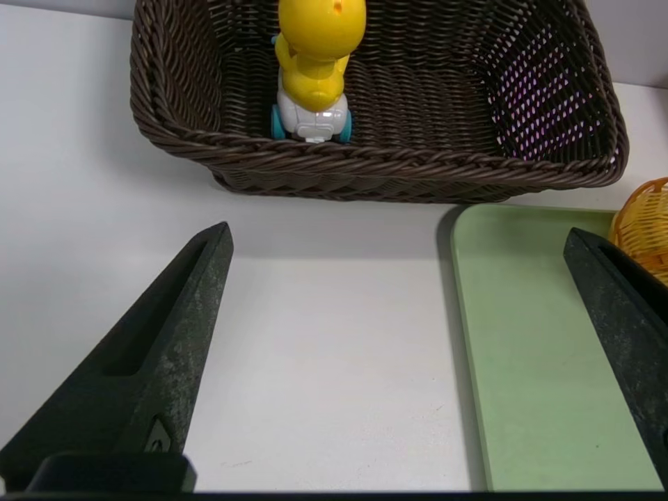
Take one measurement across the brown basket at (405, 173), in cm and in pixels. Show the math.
Real size ≈ 29.9 cm
Opposite edges: (129, 101), (618, 101)
Apparent size = 618 - 129 = 489 px
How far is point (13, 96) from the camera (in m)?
0.32
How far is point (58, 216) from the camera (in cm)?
29.4
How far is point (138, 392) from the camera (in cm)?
6.9
